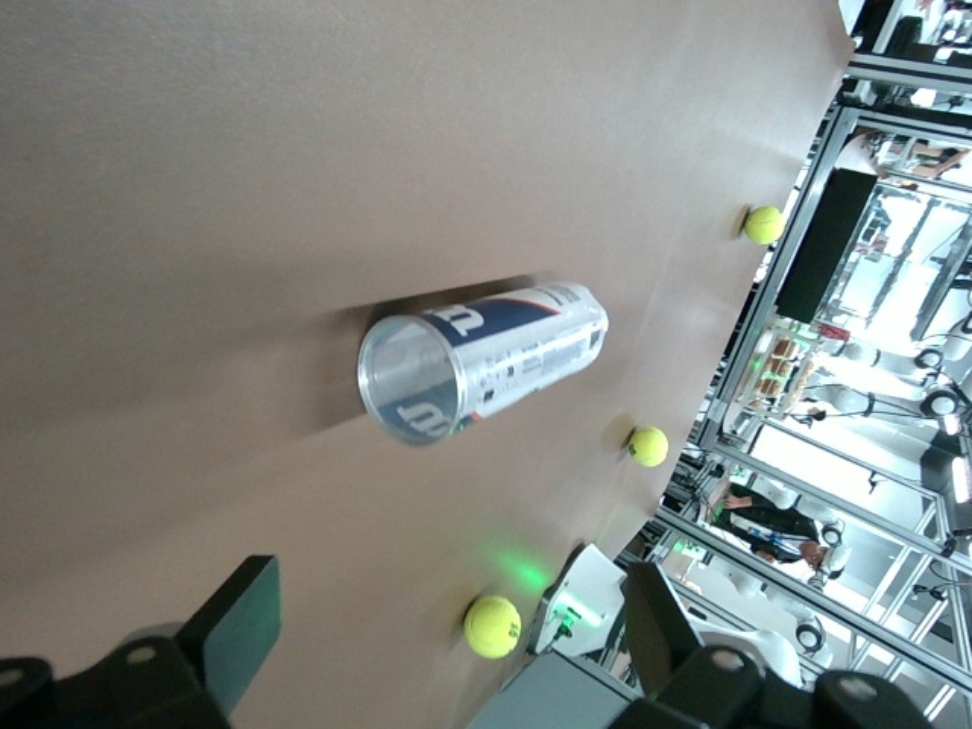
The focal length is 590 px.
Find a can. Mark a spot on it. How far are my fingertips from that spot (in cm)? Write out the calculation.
Where the fingertips would meet: at (453, 593), depth ≈ 16.4 cm
Can: at (480, 362), depth ≈ 33.6 cm
Ahead = object depth − fingertip depth = 33.6 − 16.4 = 17.2 cm
Right of the fingertips ≈ 0.5 cm
Down from the fingertips ≈ -6.7 cm
Distance = √(ahead² + right² + down²) = √(17.2² + 0.5² + (-6.7)²) = 18.5 cm
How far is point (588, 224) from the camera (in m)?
0.530
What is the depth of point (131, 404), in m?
0.239
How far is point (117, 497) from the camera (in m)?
0.251
